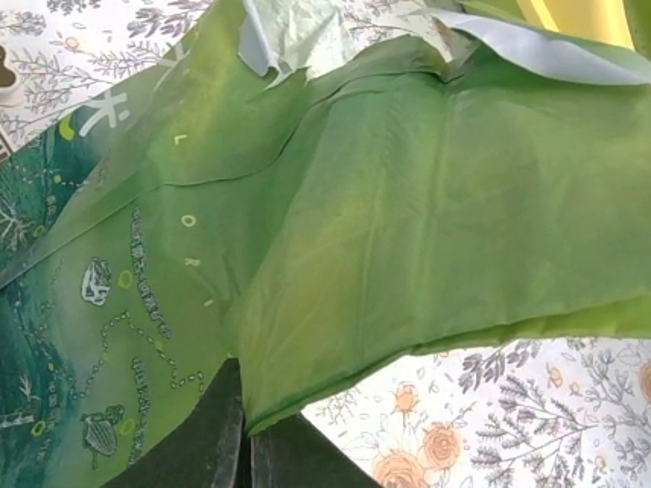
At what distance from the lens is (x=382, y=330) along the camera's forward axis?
10.8 cm

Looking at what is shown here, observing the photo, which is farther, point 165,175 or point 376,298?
point 165,175

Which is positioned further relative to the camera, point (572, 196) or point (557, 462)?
point (557, 462)

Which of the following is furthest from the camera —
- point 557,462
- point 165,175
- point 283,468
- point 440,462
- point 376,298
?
point 557,462

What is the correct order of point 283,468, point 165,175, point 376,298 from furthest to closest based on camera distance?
point 165,175 → point 376,298 → point 283,468

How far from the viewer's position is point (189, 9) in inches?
17.81

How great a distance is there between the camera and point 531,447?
456mm

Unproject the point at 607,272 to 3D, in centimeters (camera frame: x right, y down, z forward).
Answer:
(4.3, 0.5, 10.6)

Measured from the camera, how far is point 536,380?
0.480m

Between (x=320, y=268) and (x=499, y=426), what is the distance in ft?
1.219

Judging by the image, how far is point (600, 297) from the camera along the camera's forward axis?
104mm

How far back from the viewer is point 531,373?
0.480 metres

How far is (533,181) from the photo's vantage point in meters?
0.119

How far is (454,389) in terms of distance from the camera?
1.451 ft

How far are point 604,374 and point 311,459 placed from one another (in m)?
0.484

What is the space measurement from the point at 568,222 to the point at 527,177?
1.2 centimetres

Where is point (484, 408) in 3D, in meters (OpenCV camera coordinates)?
(0.106, 0.112, 0.449)

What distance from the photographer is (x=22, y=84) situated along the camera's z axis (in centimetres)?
37.5

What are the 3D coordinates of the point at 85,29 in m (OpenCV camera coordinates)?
(-0.152, -0.135, 0.409)

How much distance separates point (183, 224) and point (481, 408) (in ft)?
1.086

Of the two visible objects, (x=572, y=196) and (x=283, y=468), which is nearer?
(x=283, y=468)

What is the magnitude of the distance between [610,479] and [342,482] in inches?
18.60

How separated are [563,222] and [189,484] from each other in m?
0.073
